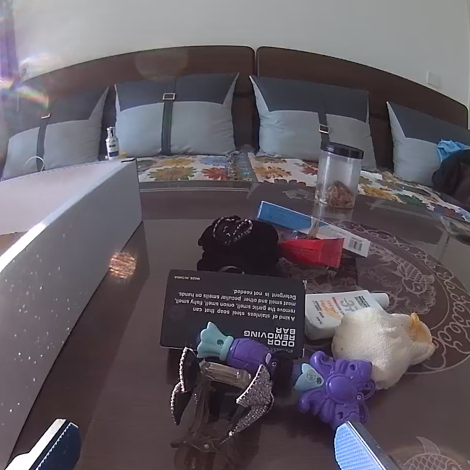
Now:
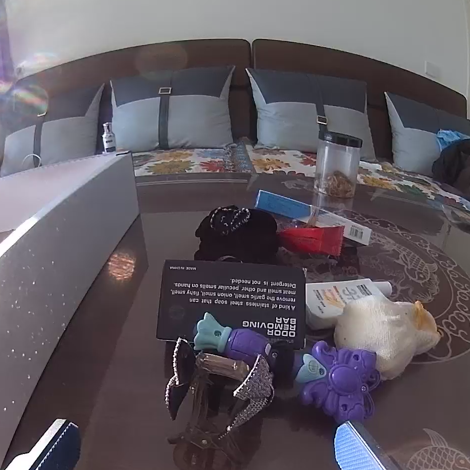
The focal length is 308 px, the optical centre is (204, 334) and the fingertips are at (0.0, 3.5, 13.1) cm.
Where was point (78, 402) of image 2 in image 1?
[80, 406]
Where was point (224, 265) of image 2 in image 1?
[227, 275]
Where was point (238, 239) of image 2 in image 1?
[239, 249]
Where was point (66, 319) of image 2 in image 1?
[70, 324]
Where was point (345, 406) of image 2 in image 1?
[341, 414]
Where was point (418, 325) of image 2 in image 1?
[413, 336]
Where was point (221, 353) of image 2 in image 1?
[223, 361]
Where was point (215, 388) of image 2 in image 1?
[216, 395]
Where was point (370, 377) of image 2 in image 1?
[365, 386]
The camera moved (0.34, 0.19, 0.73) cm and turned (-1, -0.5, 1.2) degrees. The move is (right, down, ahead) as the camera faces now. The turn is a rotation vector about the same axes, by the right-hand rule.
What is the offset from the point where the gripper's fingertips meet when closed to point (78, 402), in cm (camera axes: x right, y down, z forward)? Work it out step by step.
Same point in image 1: (80, 406)
Lens distortion: too large to triangulate
Depth ~ 20.3 cm
Right of the camera ~ -9.0 cm
Down from the camera ~ 4.9 cm
From the fingertips = (right, down, depth) - fingertips = (-9.0, 4.9, 20.3) - (0.0, 3.5, 13.1) = (-9.0, 1.4, 7.2) cm
Between the fingers? no
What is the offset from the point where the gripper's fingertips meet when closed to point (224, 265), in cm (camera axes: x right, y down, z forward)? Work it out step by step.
Same point in image 1: (227, 275)
Lens distortion: small
With the camera's turn undone = (227, 275) rotated by (1, 0.5, -1.2) degrees = (228, 269)
Disparity in x = 228 - 224 = 4 px, too small to triangulate
Depth ~ 21.0 cm
Right of the camera = (x - centre x) * depth / focal length = (224 - 204) * 21.0 / 308 = 1.4 cm
Down from the camera = (y - centre y) * depth / focal length = (265 - 334) * 21.0 / 308 = -4.7 cm
From the fingertips = (right, down, depth) - fingertips = (1.4, -4.7, 21.0) - (0.0, 3.5, 13.1) = (1.4, -8.2, 7.9) cm
Between the fingers? no
